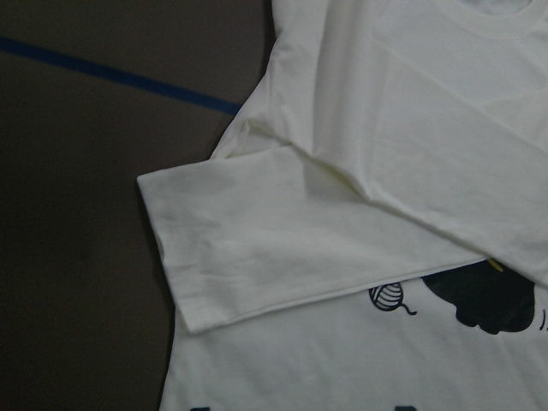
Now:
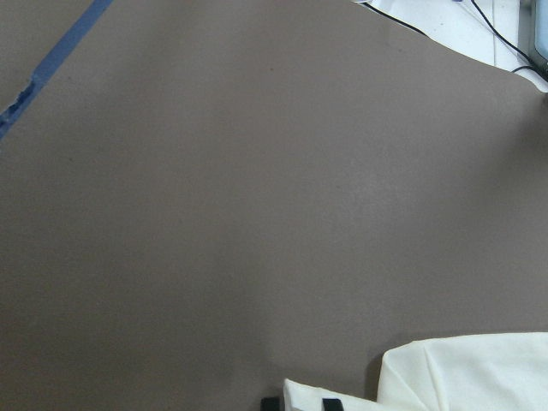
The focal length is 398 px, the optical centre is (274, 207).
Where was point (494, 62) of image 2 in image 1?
out of view
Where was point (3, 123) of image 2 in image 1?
out of view
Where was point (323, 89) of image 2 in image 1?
out of view
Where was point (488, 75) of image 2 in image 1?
out of view
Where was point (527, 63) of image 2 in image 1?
out of view
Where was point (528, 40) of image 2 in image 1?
out of view
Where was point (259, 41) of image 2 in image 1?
out of view
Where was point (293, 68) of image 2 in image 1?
out of view
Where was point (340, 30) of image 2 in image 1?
out of view
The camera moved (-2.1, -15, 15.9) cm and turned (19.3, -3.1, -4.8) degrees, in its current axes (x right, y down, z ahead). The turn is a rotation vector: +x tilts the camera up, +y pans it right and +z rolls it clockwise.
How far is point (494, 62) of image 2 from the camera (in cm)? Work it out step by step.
Same point in image 1: out of view, so can't triangulate
Estimated depth ≈ 56.8 cm
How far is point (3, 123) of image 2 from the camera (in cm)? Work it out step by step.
Same point in image 1: out of view, so can't triangulate
Estimated depth ≈ 21.2 cm
